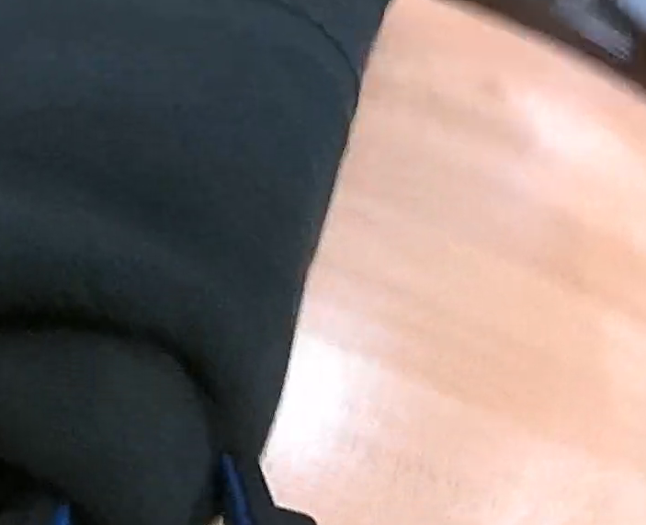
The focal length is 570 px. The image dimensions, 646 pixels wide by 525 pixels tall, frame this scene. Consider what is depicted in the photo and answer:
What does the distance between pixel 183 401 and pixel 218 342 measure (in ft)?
0.048

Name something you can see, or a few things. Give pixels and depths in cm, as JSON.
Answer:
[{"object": "tabletop", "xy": [543, 336], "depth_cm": 21.5}, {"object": "folded fleece", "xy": [83, 207], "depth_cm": 11.1}]

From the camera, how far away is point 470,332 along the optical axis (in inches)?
8.08

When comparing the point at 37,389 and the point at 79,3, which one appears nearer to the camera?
the point at 37,389

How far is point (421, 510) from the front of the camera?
15.5 cm

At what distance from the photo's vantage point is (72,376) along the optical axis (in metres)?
0.095

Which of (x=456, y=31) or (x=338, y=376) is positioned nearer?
(x=338, y=376)

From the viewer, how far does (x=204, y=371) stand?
112 millimetres

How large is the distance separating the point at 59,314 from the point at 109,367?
1.5 centimetres

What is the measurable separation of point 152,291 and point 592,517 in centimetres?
16.9

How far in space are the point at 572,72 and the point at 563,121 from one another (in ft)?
0.367

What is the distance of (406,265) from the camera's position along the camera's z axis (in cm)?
21.7

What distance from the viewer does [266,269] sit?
133 millimetres

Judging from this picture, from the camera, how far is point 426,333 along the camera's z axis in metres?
0.198

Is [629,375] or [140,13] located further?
[629,375]

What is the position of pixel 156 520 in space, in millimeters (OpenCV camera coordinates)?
(-30, 49, 94)

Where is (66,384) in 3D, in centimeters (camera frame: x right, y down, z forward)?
(-4.7, 2.3, 9.4)

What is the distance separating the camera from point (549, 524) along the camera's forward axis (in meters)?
0.164
